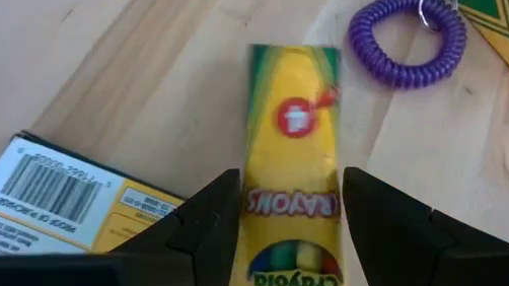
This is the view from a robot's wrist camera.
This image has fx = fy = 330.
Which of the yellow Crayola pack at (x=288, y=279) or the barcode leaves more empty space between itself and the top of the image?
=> the yellow Crayola pack
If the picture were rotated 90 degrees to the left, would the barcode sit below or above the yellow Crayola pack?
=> below
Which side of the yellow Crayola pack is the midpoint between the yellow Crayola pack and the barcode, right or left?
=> left
